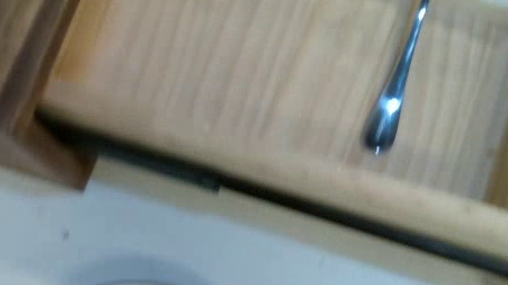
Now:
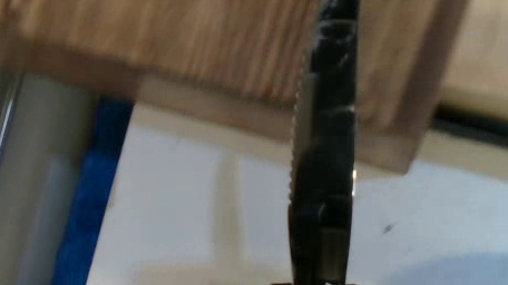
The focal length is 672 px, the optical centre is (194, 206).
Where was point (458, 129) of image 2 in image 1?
[90, 145]
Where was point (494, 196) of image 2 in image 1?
[147, 210]
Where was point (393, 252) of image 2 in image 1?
[68, 255]
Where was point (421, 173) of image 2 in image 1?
[95, 191]
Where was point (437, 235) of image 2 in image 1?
[103, 241]
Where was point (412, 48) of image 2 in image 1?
[8, 65]
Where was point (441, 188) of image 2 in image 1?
[109, 203]
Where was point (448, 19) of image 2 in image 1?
[34, 45]
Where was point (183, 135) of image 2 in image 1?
out of view
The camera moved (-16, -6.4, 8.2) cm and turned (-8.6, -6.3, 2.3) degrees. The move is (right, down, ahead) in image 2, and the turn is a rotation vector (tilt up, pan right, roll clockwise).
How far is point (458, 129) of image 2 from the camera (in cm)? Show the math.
Match in image 1: (90, 145)
Lens distortion: small
Corrected for the turn = (90, 145) rotated by (8.6, 6.3, -2.3) degrees = (159, 45)
Disparity in x = 159 - 458 = -299 px
Pixels from centre = 159 - 194 = -35 px
Depth = (focal length * move right - pixels from centre * move ahead) / disparity = (672 * (-16) - (-35) * 8.2) / (-299) = (-10752 - (-287)) / (-299) = -10465 / (-299) = 35.0 cm
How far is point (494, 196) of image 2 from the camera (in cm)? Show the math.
Match in image 1: (147, 210)
Lens distortion: small
Corrected for the turn = (147, 210) rotated by (8.6, 6.3, -2.3) degrees = (219, 109)
Disparity in x = 219 - 494 = -275 px
Pixels from centre = 219 - 194 = 25 px
Depth = (focal length * move right - pixels from centre * move ahead) / disparity = (672 * (-16) - 25 * 8.2) / (-275) = (-10752 - 205) / (-275) = -10957 / (-275) = 39.8 cm
